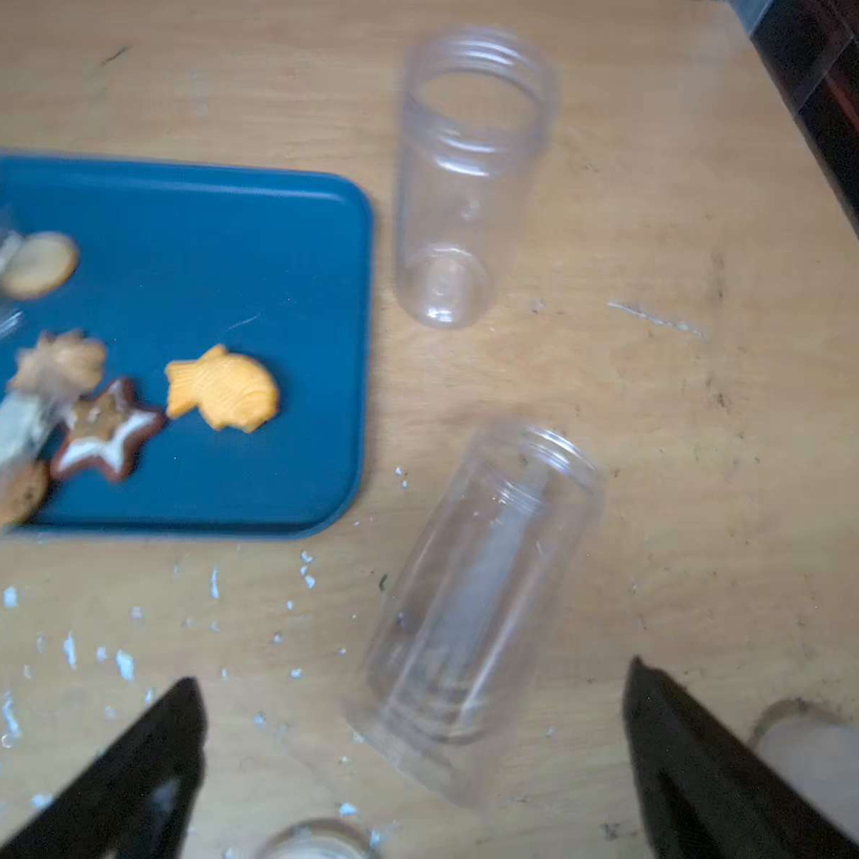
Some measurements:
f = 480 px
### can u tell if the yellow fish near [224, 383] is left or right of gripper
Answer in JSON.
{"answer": "left"}

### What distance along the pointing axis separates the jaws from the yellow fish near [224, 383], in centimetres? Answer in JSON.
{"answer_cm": 16.3}

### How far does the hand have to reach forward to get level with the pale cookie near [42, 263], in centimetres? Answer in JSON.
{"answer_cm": 22.0}

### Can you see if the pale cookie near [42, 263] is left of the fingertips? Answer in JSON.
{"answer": true}

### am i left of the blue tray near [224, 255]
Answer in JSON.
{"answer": false}

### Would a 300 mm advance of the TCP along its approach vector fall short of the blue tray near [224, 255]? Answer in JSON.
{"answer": false}

